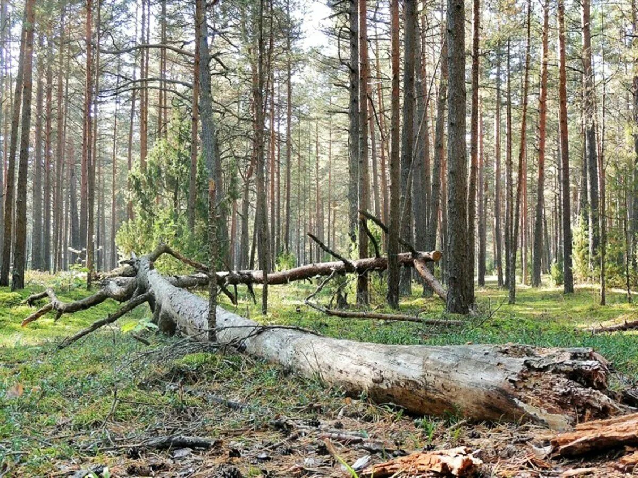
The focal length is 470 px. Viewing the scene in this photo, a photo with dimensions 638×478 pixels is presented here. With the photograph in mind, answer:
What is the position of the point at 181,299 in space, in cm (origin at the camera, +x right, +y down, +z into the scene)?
(-208, 92, 717)

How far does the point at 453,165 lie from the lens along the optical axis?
29.5 ft

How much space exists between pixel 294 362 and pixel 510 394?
2189 millimetres

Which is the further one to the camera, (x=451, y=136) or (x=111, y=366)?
(x=451, y=136)

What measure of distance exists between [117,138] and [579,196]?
3003 centimetres

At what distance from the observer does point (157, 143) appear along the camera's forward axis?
51.1 ft

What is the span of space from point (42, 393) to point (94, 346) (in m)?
2.63

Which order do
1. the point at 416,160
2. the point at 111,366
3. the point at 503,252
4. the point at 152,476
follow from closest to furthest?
the point at 152,476, the point at 111,366, the point at 416,160, the point at 503,252

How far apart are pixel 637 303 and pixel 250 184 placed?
23.5m

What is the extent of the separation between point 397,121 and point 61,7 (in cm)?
1166

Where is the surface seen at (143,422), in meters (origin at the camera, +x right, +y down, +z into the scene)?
(-1.27, 1.32, 3.42)

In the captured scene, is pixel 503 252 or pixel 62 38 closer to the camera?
pixel 62 38

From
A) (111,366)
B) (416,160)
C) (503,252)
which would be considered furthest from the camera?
(503,252)

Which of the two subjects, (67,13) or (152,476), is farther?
(67,13)

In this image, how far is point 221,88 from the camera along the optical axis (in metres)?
26.1

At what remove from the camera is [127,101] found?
24.4m

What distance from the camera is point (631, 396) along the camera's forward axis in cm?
293

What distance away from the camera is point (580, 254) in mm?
21656

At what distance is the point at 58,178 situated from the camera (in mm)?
25859

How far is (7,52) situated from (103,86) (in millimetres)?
4366

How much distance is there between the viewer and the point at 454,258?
895 cm

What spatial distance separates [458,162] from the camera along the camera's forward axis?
902 centimetres

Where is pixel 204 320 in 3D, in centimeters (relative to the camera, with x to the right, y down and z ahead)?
(-149, 107, 619)
